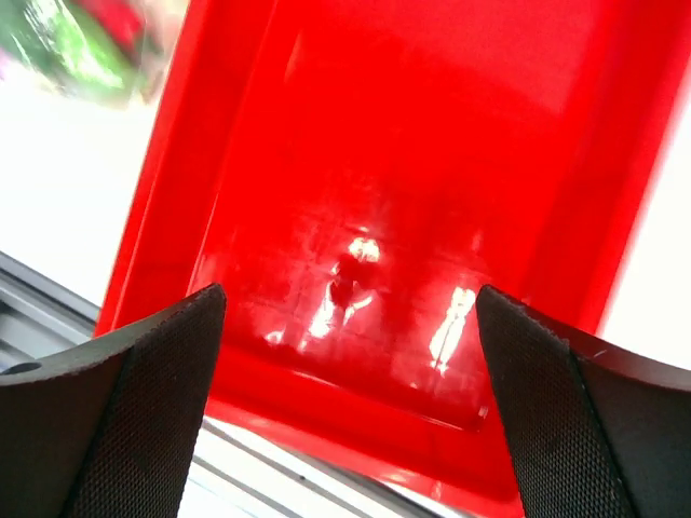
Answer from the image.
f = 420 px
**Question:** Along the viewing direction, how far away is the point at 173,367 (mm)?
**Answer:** 110 mm

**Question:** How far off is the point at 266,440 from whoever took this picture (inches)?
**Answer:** 13.4 in

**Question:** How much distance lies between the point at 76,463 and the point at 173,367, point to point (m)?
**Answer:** 0.038 m

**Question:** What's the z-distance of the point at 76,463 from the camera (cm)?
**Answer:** 7.2 cm

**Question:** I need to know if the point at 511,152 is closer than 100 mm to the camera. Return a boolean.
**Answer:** False

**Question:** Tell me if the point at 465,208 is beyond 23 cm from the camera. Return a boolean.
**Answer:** True

